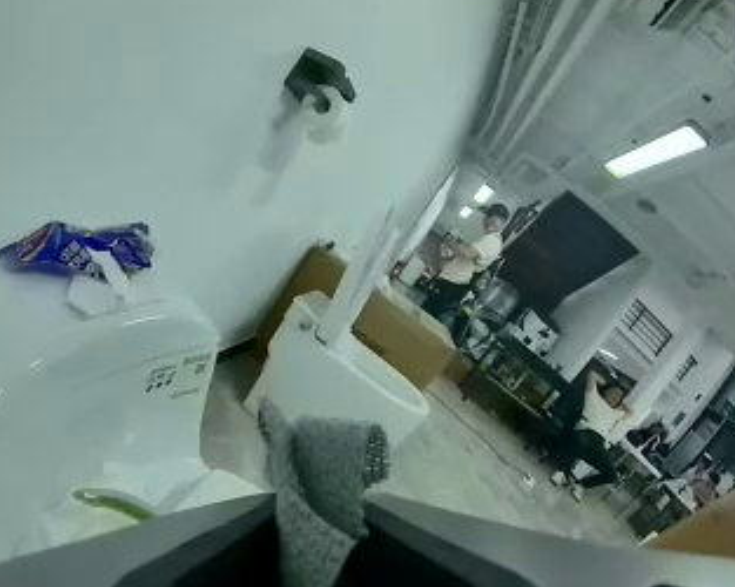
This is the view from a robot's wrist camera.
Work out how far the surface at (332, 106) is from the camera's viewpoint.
77.6 centimetres

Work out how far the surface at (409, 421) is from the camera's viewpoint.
133.3 centimetres

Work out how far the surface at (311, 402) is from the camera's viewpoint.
131.6 centimetres

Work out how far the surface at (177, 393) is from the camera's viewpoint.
41.9 centimetres

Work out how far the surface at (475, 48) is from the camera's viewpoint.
192.7 centimetres

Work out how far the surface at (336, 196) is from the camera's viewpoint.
158.2 centimetres

